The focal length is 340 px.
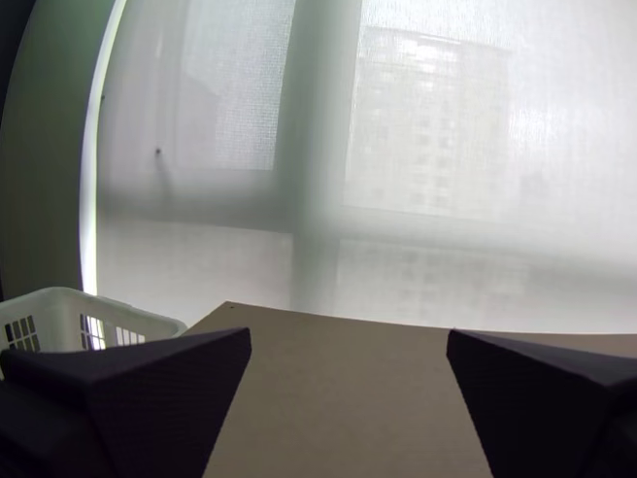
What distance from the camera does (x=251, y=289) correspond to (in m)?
0.65

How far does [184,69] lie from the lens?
1.965 ft

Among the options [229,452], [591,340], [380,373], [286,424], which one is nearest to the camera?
[229,452]

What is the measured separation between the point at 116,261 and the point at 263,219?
1.260ft

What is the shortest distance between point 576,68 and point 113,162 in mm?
1046

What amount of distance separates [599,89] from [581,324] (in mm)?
544

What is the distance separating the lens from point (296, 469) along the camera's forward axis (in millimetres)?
221

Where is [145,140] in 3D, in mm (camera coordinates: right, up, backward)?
(-375, 213, -630)

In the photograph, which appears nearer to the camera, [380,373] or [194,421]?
[194,421]

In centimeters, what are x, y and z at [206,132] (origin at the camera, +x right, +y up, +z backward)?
(-22.4, 21.0, -61.4)

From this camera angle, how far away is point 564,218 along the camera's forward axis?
55.4 centimetres

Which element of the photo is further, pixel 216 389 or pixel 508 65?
pixel 508 65

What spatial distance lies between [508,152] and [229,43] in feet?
1.95

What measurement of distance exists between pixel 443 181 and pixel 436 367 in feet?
1.12

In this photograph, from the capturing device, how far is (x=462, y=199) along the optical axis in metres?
0.58

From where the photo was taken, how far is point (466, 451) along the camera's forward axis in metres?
0.24

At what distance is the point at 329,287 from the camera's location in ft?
2.09

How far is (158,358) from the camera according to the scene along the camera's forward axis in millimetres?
61

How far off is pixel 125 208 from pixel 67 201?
205mm

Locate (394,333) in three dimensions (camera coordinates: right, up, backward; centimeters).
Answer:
(11.9, -14.9, -50.4)

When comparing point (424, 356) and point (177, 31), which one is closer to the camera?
point (424, 356)

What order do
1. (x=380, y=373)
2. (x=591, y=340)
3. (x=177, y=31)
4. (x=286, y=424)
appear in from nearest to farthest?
(x=286, y=424) → (x=380, y=373) → (x=591, y=340) → (x=177, y=31)

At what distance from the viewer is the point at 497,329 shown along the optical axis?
1.978 feet
